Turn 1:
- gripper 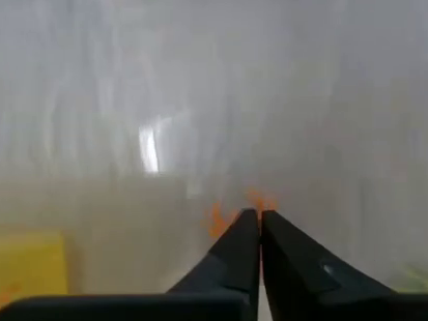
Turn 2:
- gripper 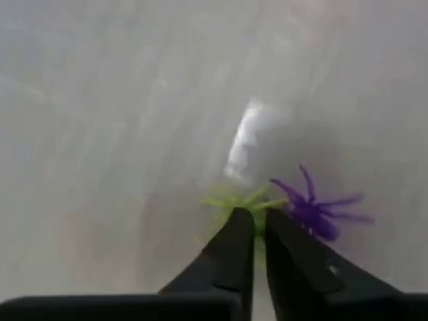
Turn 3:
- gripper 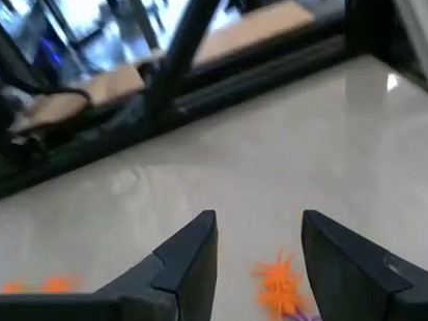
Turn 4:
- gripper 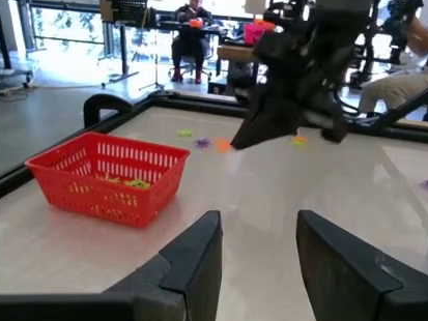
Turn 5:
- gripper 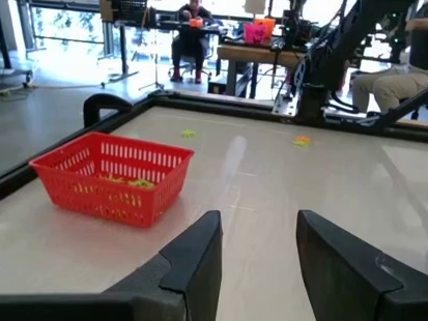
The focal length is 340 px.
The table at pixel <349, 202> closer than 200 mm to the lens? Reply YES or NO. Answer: NO
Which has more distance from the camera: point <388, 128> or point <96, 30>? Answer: Point <96, 30>
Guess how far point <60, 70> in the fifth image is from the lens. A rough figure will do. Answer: 3521 mm
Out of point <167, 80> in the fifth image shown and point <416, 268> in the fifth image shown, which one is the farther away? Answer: Point <167, 80> in the fifth image shown
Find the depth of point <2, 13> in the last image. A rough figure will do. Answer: 3343 mm
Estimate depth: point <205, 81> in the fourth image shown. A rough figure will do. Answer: 3387 mm
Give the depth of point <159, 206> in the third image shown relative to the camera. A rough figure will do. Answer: 252 mm
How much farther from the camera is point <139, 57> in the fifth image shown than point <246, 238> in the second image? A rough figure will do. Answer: 3483 mm
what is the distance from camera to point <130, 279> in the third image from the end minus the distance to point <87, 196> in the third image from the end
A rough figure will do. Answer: -221 mm
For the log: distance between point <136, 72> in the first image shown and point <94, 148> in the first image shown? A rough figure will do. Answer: 29 mm
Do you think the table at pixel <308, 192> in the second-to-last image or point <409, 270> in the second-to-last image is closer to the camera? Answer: Point <409, 270> in the second-to-last image
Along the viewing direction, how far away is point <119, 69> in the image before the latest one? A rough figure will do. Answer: 3583 mm
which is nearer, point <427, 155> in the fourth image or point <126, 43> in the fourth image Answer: Point <427, 155> in the fourth image
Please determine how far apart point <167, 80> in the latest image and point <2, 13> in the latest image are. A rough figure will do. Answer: 1690 mm
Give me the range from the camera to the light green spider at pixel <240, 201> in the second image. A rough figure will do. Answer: 100 mm
